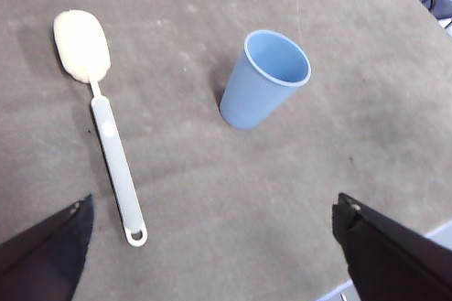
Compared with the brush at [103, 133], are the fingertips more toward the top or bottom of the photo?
Bottom
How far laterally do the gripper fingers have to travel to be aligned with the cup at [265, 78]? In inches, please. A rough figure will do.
2 in right
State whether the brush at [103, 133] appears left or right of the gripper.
Left
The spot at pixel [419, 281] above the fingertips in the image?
No
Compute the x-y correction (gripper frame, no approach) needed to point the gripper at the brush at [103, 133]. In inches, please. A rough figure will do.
4 in left and 3 in down
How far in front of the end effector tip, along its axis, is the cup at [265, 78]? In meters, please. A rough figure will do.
About 0.30 m
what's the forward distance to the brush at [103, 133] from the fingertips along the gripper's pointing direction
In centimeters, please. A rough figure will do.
About 29 cm
